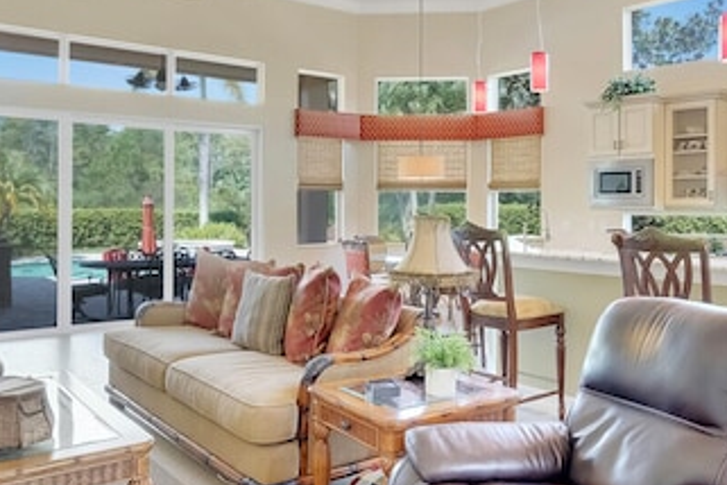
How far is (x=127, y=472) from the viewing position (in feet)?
8.42

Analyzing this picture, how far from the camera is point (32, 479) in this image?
7.86 feet

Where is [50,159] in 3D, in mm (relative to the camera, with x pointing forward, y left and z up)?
(6711, 3021, 812)

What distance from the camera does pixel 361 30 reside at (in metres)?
8.67

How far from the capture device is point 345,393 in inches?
116

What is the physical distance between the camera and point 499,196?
8390 millimetres

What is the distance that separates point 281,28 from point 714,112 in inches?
187

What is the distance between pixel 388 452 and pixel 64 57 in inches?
223

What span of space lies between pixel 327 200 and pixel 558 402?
15.8 ft

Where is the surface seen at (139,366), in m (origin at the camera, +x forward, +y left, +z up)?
(4.02, 1.28, -0.70)

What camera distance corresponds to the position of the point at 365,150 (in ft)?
28.5

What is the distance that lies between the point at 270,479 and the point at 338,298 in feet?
3.40

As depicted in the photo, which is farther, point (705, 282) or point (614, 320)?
point (705, 282)

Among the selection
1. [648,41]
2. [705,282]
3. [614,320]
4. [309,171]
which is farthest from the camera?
[309,171]

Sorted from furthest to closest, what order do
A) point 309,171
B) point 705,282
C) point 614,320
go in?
point 309,171
point 705,282
point 614,320

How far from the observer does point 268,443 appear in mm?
3056

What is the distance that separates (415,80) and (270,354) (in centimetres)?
563

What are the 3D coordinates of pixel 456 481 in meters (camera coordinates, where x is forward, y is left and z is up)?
(2.17, -0.29, -0.73)

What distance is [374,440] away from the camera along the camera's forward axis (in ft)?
8.77

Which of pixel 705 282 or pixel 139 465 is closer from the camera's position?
pixel 139 465

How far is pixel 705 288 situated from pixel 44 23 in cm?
608

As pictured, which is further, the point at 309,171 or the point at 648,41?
the point at 309,171

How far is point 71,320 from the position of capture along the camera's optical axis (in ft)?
22.8
